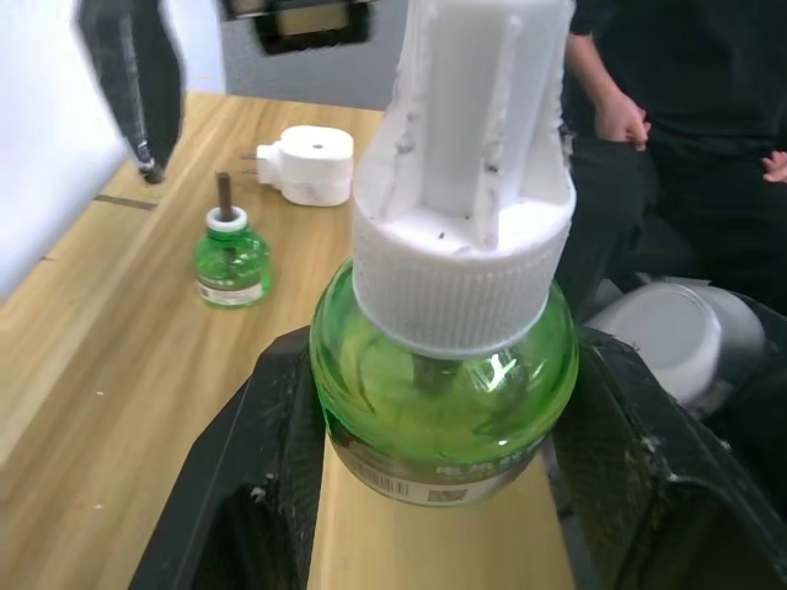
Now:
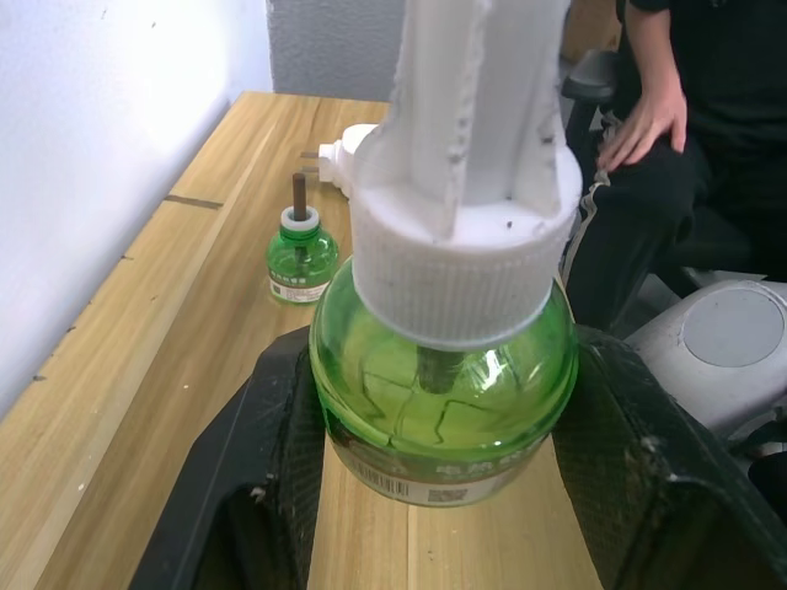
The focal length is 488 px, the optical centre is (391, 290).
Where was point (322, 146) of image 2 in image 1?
[260, 147]
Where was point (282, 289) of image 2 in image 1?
[209, 292]
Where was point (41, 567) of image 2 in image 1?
out of view
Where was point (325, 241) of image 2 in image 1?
[255, 242]
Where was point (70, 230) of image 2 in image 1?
out of view
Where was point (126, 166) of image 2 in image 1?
[49, 164]
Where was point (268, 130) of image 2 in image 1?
[211, 132]
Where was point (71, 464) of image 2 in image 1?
out of view
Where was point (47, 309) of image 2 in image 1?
out of view
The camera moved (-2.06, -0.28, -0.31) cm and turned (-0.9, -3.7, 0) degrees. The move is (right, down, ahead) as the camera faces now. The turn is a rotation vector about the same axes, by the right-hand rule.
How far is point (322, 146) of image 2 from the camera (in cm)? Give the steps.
Match in image 1: (260, 147)
Lens distortion: small
With the camera's turn undone = (260, 147) rotated by (0.9, 3.7, 0) degrees = (293, 141)
Parallax in x = 293 - 322 = -29 px
Pixels from centre = 293 - 391 = -98 px
Depth = (focal length · move right - pixels from centre · move ahead) / parallax = (488 · (-2.06) - (-98) · (-0.31)) / (-29) = (-1005.28 - 30.38) / (-29) = -1035.66 / (-29) = 35.7 cm
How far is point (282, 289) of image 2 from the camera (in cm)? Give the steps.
Match in image 1: (209, 292)
Lens distortion: small
With the camera's turn undone = (209, 292) rotated by (0.9, 3.7, 0) degrees = (244, 284)
Parallax in x = 244 - 282 = -38 px
Pixels from centre = 244 - 391 = -147 px
Depth = (focal length · move right - pixels from centre · move ahead) / parallax = (488 · (-2.06) - (-147) · (-0.31)) / (-38) = (-1005.28 - 45.57) / (-38) = -1050.85 / (-38) = 27.7 cm
